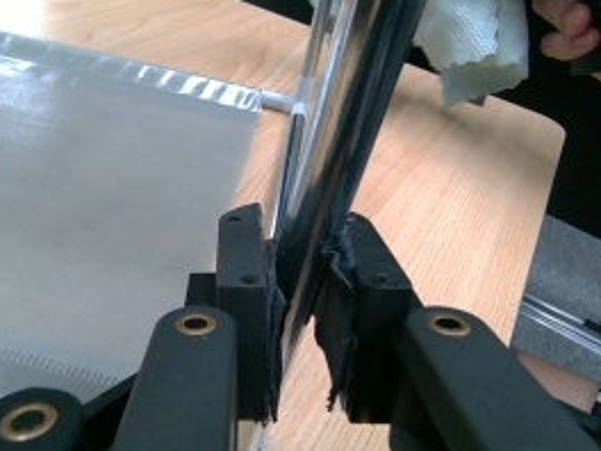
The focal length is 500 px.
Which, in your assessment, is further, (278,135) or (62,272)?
(278,135)

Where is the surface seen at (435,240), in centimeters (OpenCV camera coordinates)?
(7.1, 0.8, 27.3)

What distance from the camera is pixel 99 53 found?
0.35 m

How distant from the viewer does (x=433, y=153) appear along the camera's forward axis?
0.35 m

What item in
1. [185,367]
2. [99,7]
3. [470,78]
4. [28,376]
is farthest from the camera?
[99,7]

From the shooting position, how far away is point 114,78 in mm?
331

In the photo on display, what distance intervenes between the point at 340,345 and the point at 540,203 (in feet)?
0.95

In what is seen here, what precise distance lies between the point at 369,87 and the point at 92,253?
0.16m

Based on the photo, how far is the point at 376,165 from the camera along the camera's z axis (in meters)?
0.32

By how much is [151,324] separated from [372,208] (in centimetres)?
14.6

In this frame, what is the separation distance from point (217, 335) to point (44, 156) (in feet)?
0.72

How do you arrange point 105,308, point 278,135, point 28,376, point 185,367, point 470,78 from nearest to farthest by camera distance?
point 185,367, point 28,376, point 105,308, point 278,135, point 470,78

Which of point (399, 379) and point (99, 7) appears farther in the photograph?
point (99, 7)

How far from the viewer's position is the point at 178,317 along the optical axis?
7.4 cm

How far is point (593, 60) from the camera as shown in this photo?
1.087ft

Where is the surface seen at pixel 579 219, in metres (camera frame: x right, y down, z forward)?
(0.631, -0.012, 1.208)

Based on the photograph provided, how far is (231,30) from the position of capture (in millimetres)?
463

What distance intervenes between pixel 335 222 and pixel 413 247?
0.18m

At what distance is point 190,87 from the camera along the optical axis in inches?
13.60

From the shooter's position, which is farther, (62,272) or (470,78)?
(470,78)

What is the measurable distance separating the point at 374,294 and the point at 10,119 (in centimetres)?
26.4

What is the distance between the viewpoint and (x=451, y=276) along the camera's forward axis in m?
0.25

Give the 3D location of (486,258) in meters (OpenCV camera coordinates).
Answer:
(0.096, 0.018, 0.271)
